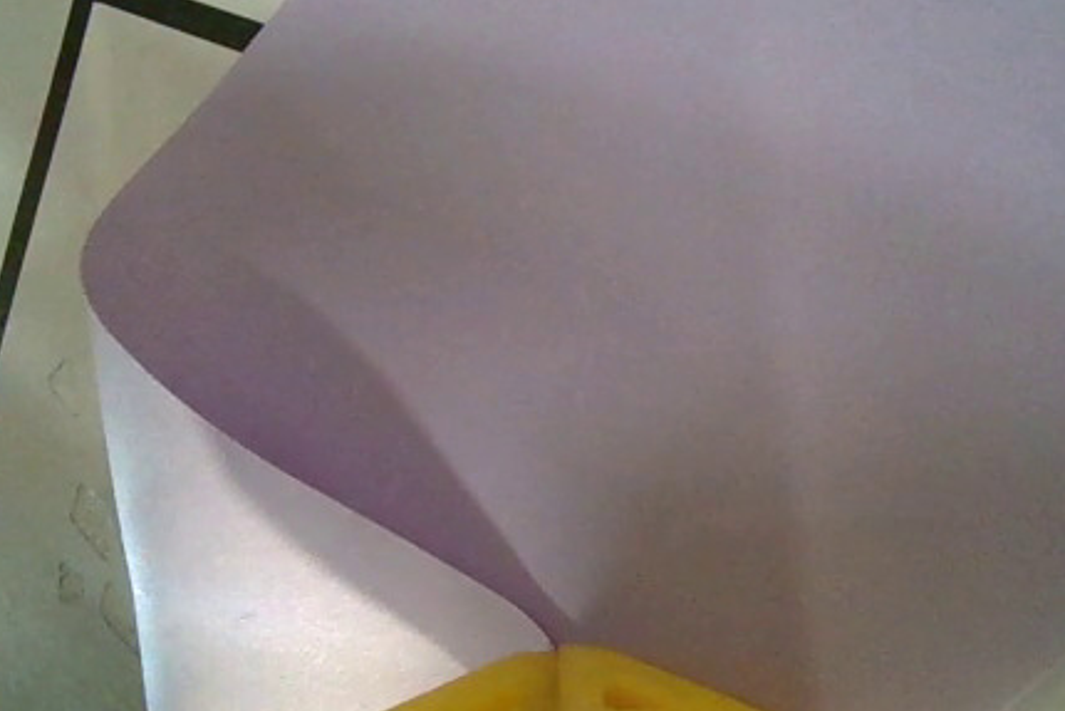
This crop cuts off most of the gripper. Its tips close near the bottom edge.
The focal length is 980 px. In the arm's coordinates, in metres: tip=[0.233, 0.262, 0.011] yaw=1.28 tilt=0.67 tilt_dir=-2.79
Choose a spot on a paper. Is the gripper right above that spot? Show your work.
Paper: pixel (754, 209)
Going straight down, the gripper lands at: (569, 698)
Offset right in the picture ≈ 0.020 m
Offset up in the picture ≈ 0.046 m
Picture right, in the arm's axes = (cos(yaw), sin(yaw)) = (cos(1.28), sin(1.28)) = (0.287, 0.958)
Picture up, in the arm's axes = (-sin(yaw), cos(yaw)) = (-0.958, 0.287)
Move = offset right × picture right + offset up × picture up = 0.020 × (0.287, 0.958) + 0.046 × (-0.958, 0.287) = (-0.038, 0.032) m
Goal = tip + move = (0.233, 0.262) + (-0.038, 0.032) = (0.195, 0.294) m
Length of the move = √((-0.038)² + 0.032²) = 0.050 m
Lined up (within 0.02 m)? 0.050 ≥ 0.02, so no
